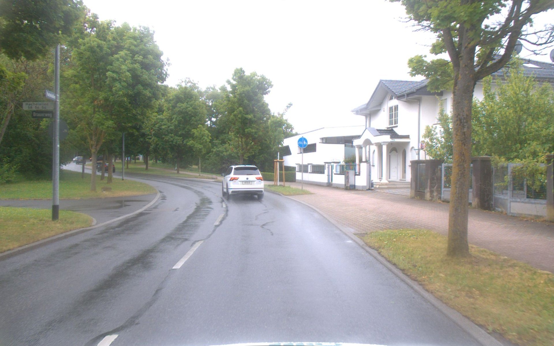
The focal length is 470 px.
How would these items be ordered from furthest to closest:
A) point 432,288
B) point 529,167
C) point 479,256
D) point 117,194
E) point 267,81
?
1. point 267,81
2. point 117,194
3. point 529,167
4. point 479,256
5. point 432,288

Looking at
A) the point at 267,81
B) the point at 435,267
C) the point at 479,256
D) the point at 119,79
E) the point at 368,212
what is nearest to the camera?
the point at 435,267

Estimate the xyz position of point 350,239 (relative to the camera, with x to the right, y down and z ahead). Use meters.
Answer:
(1.47, 1.42, 9.96)

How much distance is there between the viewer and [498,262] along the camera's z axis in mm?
6767

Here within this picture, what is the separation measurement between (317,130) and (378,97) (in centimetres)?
2201

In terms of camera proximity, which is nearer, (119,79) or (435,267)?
(435,267)

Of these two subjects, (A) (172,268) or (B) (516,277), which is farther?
(A) (172,268)

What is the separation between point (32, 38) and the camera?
9.56 meters

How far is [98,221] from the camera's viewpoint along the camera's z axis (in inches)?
533

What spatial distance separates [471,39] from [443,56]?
2181 mm

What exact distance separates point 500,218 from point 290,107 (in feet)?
67.2

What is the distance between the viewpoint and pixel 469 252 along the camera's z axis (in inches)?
279

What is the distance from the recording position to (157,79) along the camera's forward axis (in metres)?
26.5

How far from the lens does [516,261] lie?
22.9ft

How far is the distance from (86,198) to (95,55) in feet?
22.6

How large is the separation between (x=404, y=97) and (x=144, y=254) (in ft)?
89.1

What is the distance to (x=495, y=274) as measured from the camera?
614 centimetres

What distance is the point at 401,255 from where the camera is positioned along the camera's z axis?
25.6ft

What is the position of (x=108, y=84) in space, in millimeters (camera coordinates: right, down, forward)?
(-9800, -4617, 26342)

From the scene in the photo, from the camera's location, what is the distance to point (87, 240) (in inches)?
402

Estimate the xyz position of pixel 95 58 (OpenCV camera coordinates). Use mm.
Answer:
(-9605, -5504, 24127)

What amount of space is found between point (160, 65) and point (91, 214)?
41.5 ft

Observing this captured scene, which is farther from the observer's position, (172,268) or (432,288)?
(172,268)
